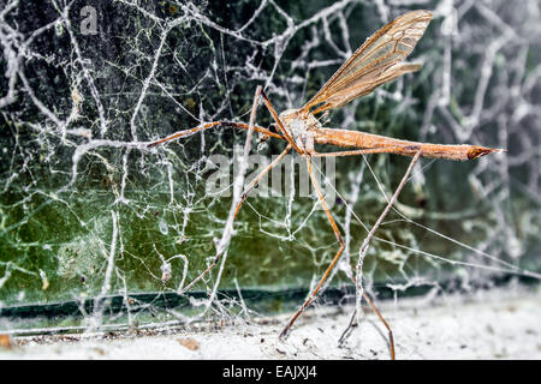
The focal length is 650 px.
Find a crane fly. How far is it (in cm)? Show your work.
Pixel: (337, 96)
Opposite edges: (185, 291), (426, 12)
Apparent size = √((426 - 185)² + (291 - 12)²) = 369 px
True size ≈ 4.2 cm
Depth = focal length × true size / apparent size = 650 × 4.2 / 369 = 7.4 cm
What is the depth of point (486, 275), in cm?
9.4
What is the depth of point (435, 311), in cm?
8.5
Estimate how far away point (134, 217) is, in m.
0.068
